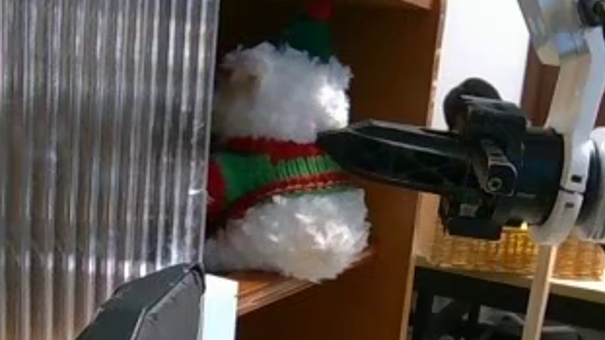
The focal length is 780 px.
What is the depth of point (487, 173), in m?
0.40
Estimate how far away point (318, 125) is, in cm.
40.4
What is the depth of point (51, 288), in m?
0.23
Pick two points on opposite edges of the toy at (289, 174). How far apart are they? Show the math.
True size ≈ 14.4 cm
Endpoints: (285, 273), (296, 21)
Size in pixels = √((296 − 285)² + (273 − 21)²) = 252 px
